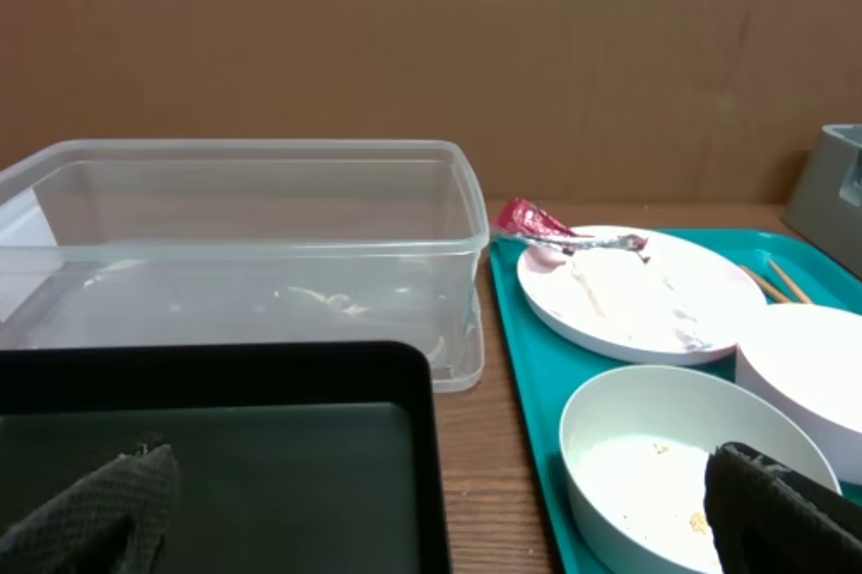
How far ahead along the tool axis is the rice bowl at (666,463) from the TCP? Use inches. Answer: Around 5.8 inches
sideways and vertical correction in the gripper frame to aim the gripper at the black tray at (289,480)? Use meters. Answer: Left by 0.079 meters and down by 0.152 meters
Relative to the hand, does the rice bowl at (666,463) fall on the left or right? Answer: Right
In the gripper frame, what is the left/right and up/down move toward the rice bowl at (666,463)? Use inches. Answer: Right by 4.7 inches and down by 6.0 inches
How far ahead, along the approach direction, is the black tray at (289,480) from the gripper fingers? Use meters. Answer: Around 0.137 meters
